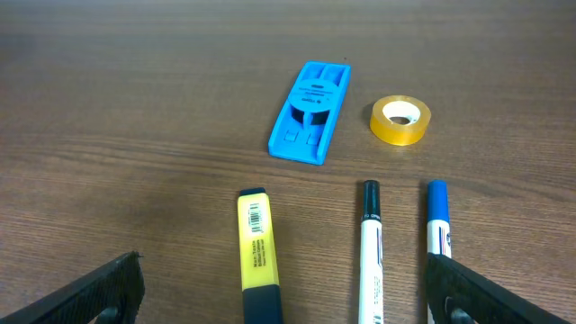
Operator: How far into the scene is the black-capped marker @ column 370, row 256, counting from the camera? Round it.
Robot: Looking through the camera, the black-capped marker @ column 370, row 256 is about 20 cm away.
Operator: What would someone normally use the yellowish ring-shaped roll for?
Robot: It is a roll of tape, used for sticking or sealing things.
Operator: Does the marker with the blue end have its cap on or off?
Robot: Its cap is on.
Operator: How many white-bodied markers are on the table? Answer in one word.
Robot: Two
